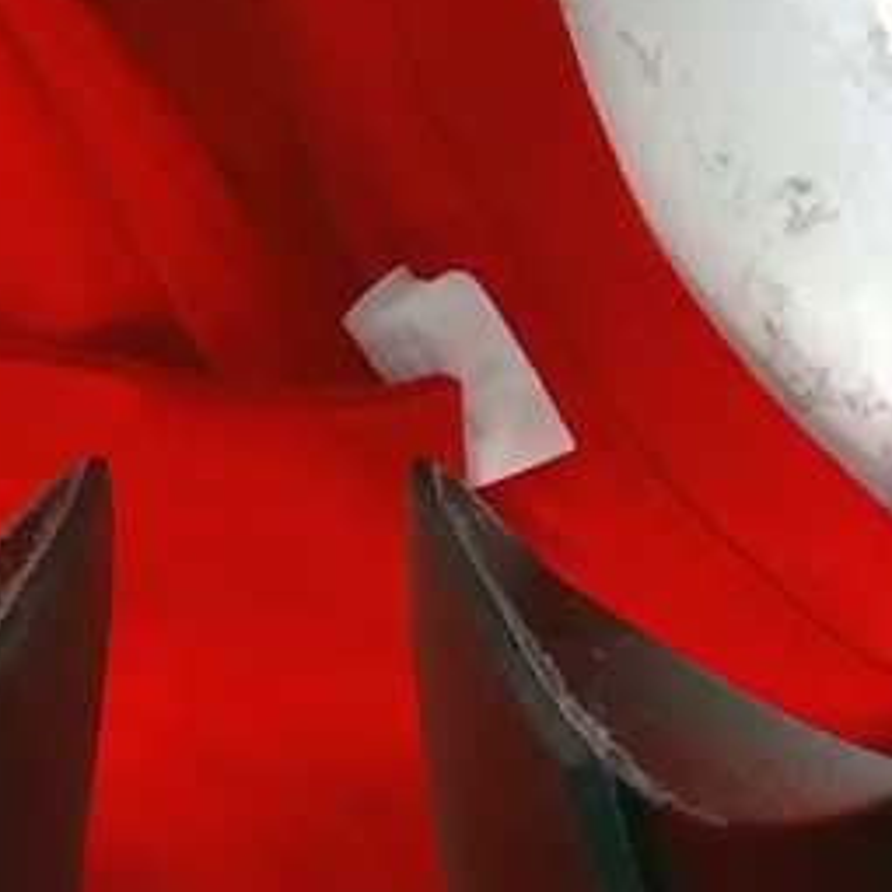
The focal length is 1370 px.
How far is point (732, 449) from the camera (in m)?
0.157
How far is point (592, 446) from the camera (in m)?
0.159
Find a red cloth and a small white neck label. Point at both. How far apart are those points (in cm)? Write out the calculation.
Red cloth: at (113, 22), depth ≈ 15.4 cm
Small white neck label: at (414, 327), depth ≈ 15.6 cm
Difference across the image ≈ 4.8 cm
Depth difference = 15.6 − 15.4 = 0.2 cm
Total distance = √(difference across the image² + depth difference²) = √(4.8² + 0.2²) = 4.8 cm
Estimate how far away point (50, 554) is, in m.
0.115
